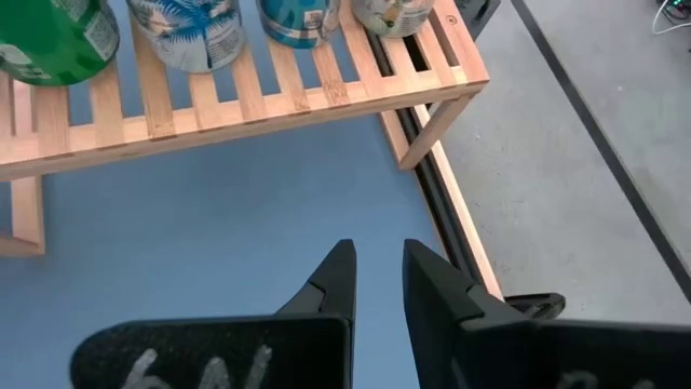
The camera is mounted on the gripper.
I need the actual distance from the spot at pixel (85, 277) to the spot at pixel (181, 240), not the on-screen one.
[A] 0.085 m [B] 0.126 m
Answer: A
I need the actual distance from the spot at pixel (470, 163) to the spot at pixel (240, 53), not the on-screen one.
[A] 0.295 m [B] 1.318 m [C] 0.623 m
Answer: B
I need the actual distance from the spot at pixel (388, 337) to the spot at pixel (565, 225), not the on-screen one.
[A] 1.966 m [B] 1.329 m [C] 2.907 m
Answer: B
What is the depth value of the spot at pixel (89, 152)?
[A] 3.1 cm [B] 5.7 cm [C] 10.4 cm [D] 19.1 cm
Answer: D
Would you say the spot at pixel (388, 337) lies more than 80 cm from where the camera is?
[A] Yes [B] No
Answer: B
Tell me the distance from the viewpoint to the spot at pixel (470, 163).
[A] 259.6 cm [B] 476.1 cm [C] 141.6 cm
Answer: C
